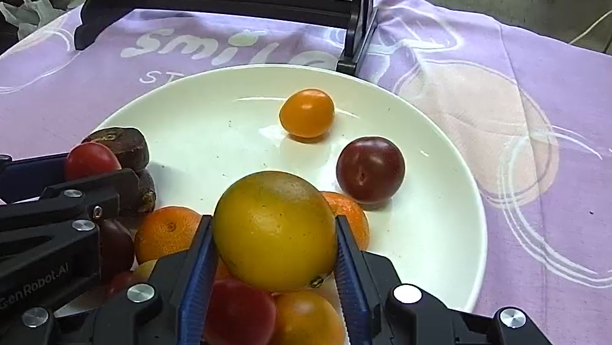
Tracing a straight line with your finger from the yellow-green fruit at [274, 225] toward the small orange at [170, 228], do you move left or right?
left

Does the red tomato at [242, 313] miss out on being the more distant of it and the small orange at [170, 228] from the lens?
yes

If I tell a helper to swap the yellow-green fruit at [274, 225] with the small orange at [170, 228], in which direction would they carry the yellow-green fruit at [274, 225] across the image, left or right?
left

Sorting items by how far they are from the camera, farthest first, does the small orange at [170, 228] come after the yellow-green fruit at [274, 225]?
no

